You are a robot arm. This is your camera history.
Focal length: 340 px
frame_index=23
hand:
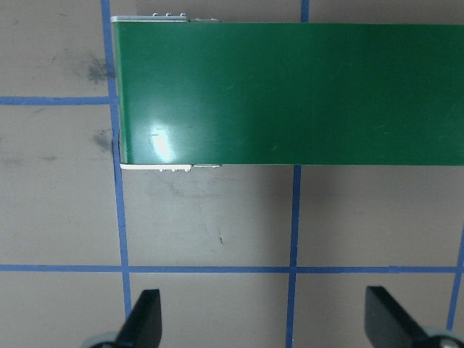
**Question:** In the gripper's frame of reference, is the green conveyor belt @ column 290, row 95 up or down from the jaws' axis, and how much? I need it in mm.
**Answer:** 123 mm up in the wrist view.

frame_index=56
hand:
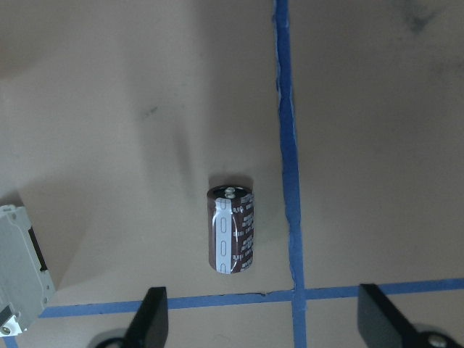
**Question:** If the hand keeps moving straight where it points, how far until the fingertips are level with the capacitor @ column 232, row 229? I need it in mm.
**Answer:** 48 mm more.

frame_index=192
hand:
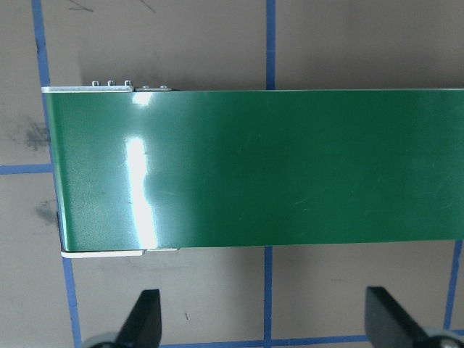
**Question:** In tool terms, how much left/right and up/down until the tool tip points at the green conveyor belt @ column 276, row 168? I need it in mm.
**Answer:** Slide 28 mm right and 47 mm up.

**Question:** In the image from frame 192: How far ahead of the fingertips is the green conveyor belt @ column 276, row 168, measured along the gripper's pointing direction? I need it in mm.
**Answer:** Roughly 166 mm ahead of the tips.

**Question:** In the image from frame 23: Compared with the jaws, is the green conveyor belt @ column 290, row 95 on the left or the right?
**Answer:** The green conveyor belt @ column 290, row 95? right.

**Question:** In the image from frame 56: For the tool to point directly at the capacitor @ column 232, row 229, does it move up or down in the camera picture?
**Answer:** Camera frame says up.

